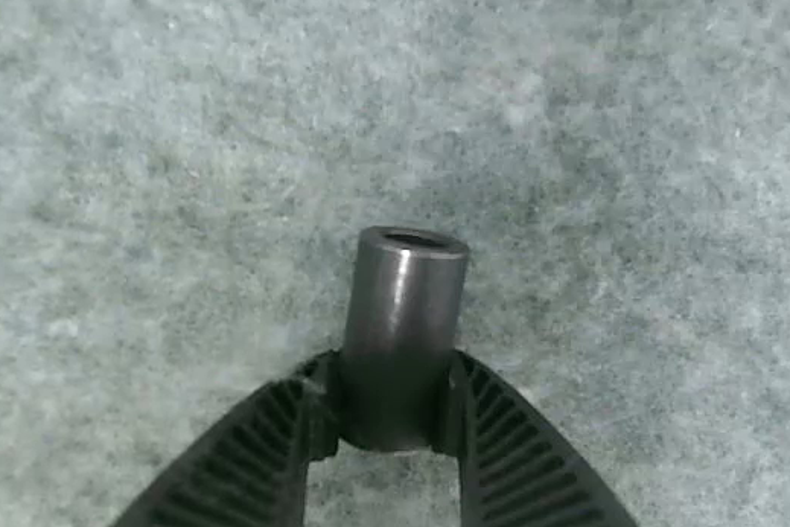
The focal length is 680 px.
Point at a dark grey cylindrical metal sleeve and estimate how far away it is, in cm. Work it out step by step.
Pixel: (410, 270)
Edge pixels: (345, 331), (452, 349)
Size in the image = √((452 − 345)² + (349 − 331)²) = 109 px
True size ≈ 1.9 cm
Depth = focal length × true size ÷ size in the image = 680 × 1.9 ÷ 109 = 11.9 cm
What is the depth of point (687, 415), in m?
0.150
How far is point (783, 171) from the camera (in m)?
0.152
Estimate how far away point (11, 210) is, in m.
0.128
